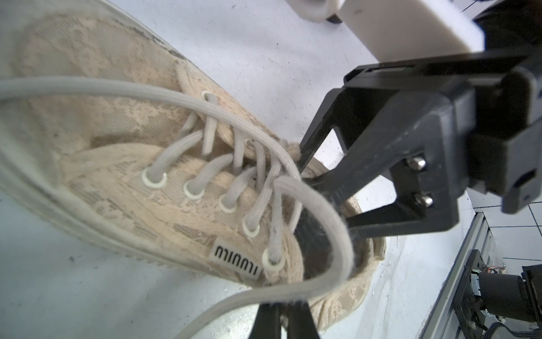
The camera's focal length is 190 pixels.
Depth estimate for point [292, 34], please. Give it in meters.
0.235
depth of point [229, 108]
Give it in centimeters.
11.0
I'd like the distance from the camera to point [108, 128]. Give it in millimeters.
84
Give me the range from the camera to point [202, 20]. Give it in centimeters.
16.4
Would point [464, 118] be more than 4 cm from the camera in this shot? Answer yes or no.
yes
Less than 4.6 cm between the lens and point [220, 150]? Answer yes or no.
no
